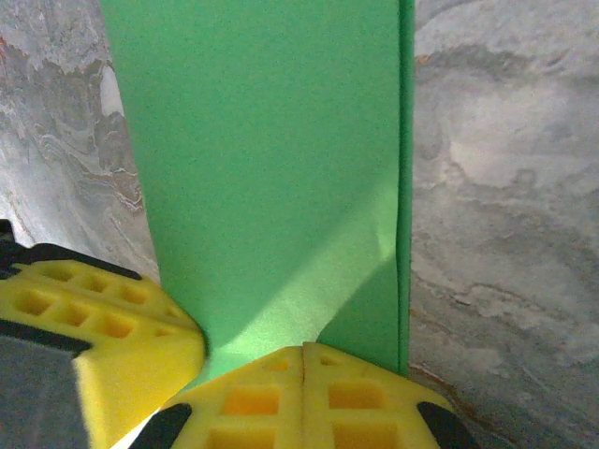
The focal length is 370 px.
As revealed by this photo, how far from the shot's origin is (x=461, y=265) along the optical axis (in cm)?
6.3

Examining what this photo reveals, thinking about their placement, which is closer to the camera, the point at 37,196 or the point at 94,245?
the point at 94,245

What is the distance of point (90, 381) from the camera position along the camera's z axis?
0.319 feet

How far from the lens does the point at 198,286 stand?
122 mm

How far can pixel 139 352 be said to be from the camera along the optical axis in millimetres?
106

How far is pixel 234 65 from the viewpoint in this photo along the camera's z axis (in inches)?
3.38

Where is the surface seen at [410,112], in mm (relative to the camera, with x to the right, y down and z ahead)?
(19, -19, 62)

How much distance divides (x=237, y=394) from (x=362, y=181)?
0.048 metres

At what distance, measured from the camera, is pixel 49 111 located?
0.178 metres

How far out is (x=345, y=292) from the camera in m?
0.081

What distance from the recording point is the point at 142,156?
12.5 centimetres

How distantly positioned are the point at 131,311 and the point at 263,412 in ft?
0.220

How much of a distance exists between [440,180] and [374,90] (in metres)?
0.020

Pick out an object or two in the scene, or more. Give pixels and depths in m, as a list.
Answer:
- paper [263, 159]: 0.087 m

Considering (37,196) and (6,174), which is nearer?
(37,196)

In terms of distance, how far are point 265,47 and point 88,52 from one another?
95 mm

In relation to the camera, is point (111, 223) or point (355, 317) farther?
point (111, 223)

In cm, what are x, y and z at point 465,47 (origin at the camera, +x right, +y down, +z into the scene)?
(2.5, -2.7, 5.4)
